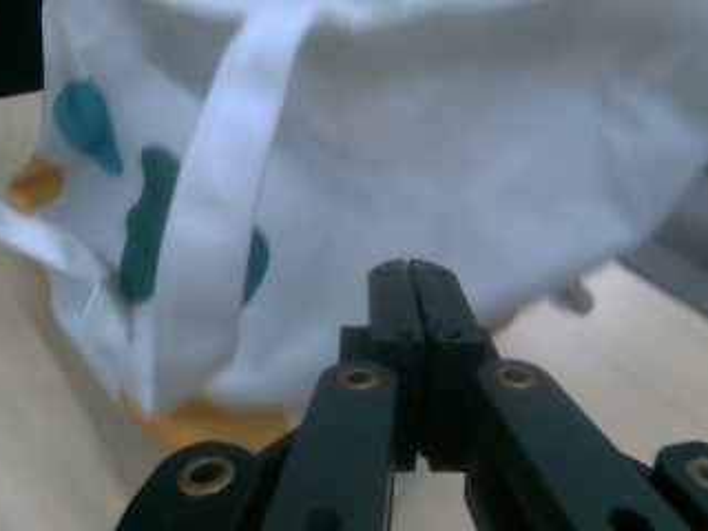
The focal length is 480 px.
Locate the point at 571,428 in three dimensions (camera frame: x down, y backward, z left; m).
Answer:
(0.020, -0.058, -0.027)

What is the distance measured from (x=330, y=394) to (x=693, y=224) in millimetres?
2112

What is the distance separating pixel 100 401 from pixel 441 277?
0.880 ft

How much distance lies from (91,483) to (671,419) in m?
0.382

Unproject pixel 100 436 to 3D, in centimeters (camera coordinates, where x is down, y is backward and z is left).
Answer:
(9.8, -27.6, 14.5)

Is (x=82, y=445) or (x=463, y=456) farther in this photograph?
(x=82, y=445)

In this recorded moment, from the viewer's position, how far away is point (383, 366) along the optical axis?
0.073 metres

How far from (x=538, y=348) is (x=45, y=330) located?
0.354 metres

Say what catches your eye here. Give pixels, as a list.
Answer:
- cloth (470, 144)

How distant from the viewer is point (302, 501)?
0.162ft

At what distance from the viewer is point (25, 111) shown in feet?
1.613

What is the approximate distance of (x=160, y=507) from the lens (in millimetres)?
51

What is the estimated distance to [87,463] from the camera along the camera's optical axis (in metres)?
0.265

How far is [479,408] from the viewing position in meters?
0.068

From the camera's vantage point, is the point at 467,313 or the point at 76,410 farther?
the point at 76,410

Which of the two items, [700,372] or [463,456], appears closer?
[463,456]

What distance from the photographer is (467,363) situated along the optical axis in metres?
0.076

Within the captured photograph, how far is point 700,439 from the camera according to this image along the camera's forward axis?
344mm
